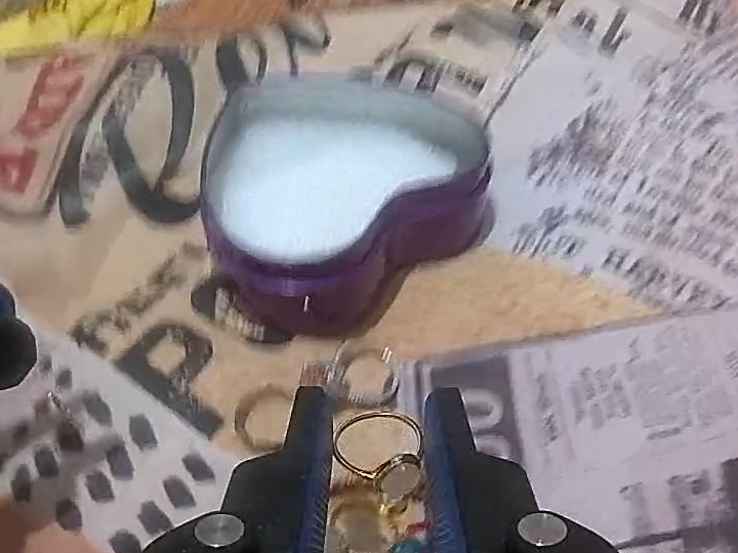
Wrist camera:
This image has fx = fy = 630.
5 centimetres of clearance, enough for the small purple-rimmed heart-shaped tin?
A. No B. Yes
A.
